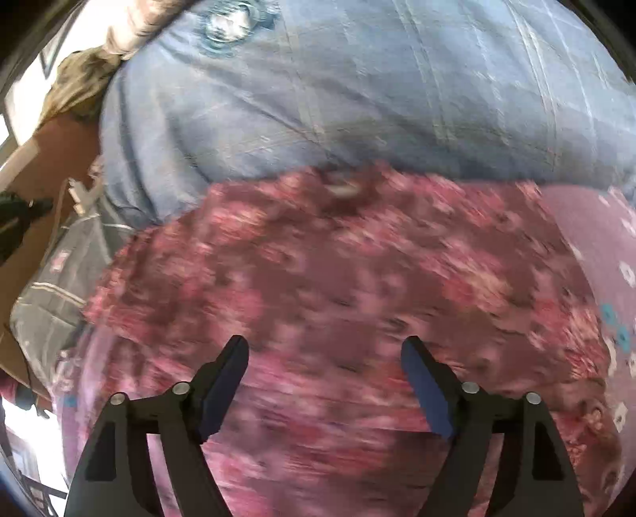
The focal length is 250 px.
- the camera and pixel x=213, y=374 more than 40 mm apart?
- Yes
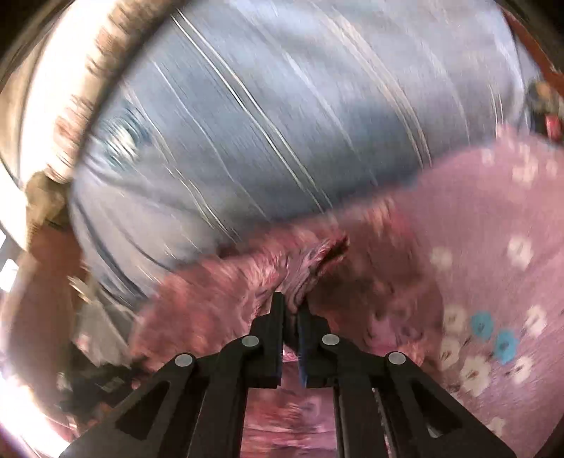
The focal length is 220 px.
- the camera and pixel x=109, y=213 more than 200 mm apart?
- Yes
